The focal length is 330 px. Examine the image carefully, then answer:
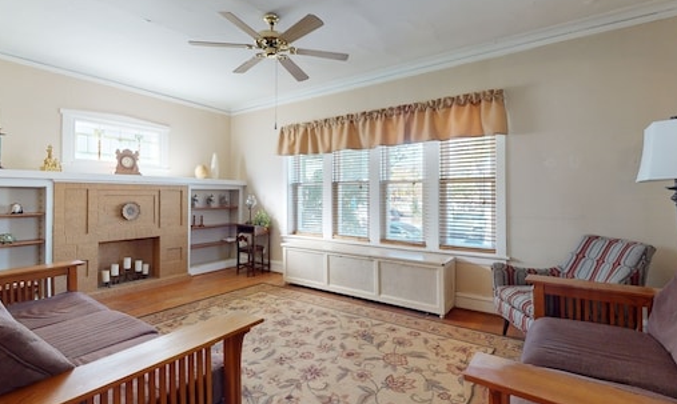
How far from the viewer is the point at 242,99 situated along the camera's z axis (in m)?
5.10

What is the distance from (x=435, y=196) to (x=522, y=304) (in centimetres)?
147

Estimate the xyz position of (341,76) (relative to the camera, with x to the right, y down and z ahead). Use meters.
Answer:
(0.05, -1.57, 4.10)

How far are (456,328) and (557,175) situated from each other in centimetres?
164

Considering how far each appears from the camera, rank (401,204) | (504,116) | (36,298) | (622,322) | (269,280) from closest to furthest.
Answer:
(622,322)
(36,298)
(504,116)
(401,204)
(269,280)

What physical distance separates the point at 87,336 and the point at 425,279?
8.56 ft

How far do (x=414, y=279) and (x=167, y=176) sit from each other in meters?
3.64

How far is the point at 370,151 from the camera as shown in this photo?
13.4 feet

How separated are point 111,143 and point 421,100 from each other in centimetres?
397

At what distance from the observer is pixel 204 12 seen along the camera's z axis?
2682 millimetres

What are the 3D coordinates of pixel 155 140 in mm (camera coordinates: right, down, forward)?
(-2593, -887, 4861)

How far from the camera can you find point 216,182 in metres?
5.11

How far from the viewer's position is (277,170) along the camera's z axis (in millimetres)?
5074

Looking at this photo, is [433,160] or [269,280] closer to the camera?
[433,160]

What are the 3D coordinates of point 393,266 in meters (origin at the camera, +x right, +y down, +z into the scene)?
(0.59, 0.67, 3.48)

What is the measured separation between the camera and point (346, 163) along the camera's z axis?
433 centimetres

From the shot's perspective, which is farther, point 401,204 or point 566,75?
point 401,204

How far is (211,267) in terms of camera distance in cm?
526

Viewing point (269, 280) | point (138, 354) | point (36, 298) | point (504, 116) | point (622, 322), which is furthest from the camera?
point (269, 280)

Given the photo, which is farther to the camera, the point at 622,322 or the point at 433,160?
the point at 433,160

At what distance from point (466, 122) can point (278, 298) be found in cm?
280

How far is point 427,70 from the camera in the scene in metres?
3.57

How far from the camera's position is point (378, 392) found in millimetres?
2027
